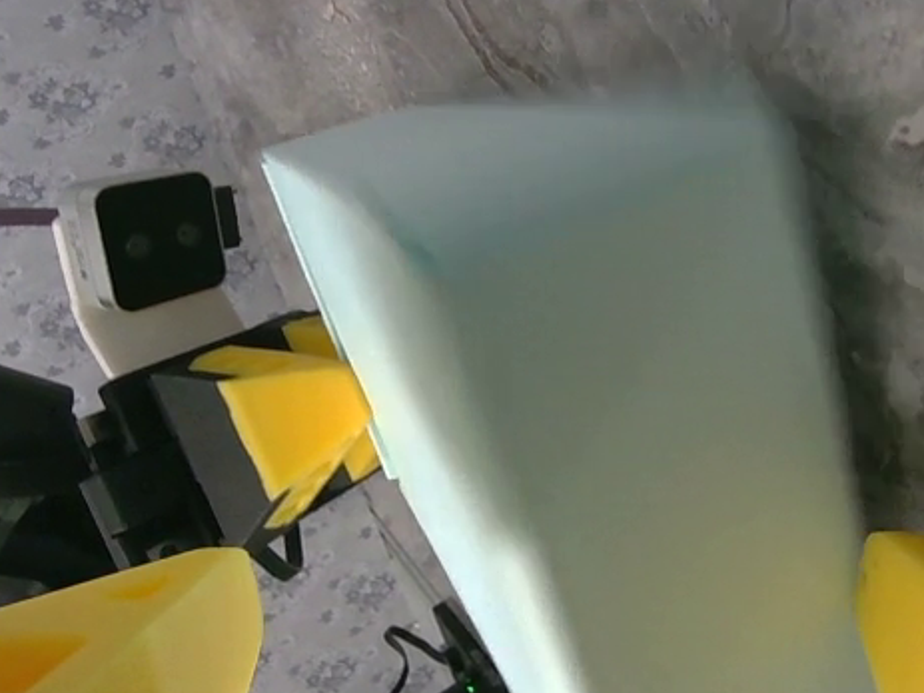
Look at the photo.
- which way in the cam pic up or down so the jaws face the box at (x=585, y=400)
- Up.
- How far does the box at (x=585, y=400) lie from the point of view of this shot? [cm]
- 7.8 cm.
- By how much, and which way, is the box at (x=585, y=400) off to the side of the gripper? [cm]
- Right: 0.3 cm.
